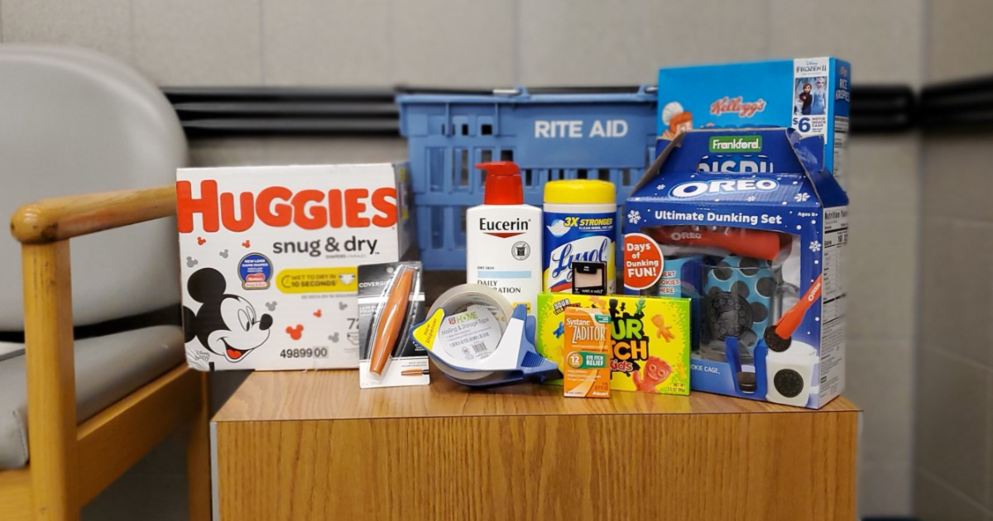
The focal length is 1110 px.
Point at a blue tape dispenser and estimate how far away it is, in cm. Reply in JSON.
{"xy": [482, 339], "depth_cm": 118.6}
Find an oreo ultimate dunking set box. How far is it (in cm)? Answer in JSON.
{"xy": [746, 259], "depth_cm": 115.1}
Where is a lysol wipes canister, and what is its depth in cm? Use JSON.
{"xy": [578, 230], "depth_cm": 121.6}
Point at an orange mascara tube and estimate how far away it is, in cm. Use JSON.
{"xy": [390, 321], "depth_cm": 120.1}
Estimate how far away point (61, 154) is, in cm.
153.9
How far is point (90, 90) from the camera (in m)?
1.548
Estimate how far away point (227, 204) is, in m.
1.233
